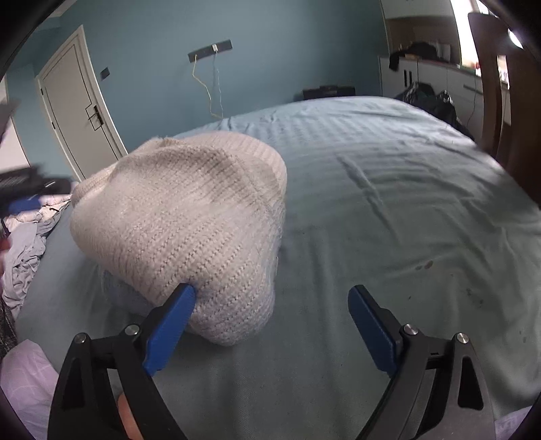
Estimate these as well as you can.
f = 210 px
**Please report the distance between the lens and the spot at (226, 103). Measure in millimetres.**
roughly 1441 mm

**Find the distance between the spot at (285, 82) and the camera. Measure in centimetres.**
roughly 137.1 cm

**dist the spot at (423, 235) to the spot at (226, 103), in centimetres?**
roughly 171.3 cm

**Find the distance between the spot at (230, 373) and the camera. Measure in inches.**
roughly 5.7 in

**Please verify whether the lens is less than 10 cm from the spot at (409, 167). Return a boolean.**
false

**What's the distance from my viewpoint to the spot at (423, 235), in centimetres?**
roughly 20.1 cm

